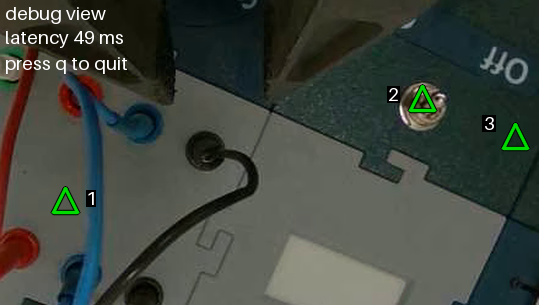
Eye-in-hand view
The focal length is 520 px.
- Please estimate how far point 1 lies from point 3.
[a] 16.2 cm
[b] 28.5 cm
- [a] 16.2 cm
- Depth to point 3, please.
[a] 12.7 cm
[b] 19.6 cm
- [b] 19.6 cm
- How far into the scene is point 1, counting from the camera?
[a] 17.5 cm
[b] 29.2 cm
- [a] 17.5 cm
